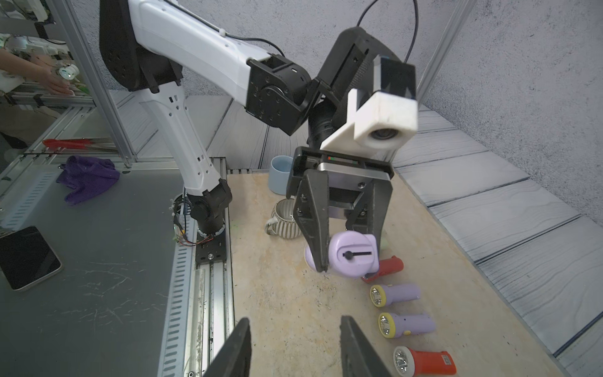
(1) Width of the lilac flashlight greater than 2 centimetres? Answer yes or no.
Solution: Yes
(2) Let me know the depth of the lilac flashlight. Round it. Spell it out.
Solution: Sixteen centimetres
